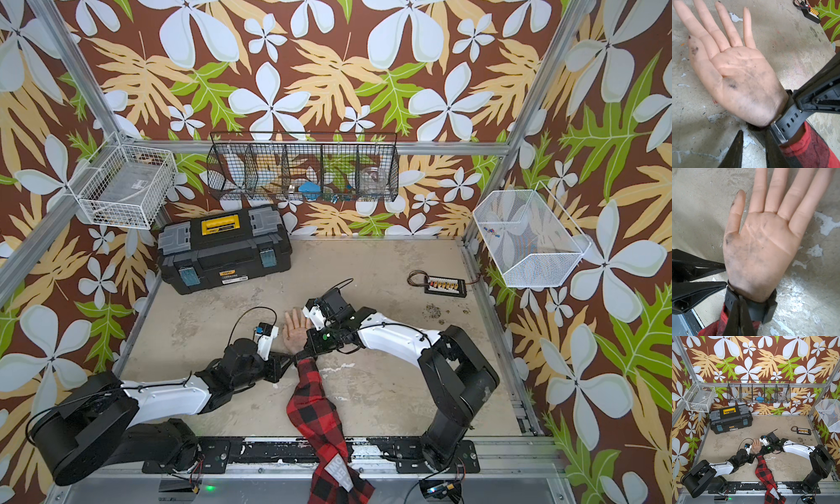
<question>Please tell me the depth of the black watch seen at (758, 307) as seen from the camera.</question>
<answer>10.3 centimetres</answer>
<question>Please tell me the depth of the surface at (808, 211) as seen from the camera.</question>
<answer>10.2 centimetres</answer>
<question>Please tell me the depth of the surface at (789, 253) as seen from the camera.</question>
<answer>10.1 centimetres</answer>
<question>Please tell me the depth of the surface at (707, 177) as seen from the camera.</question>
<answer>19.3 centimetres</answer>
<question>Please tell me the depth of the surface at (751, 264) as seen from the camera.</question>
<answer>10.7 centimetres</answer>
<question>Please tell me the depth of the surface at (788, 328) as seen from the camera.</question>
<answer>14.9 centimetres</answer>
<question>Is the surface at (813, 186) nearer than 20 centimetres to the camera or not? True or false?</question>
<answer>true</answer>
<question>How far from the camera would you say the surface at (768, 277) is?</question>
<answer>10.3 centimetres</answer>
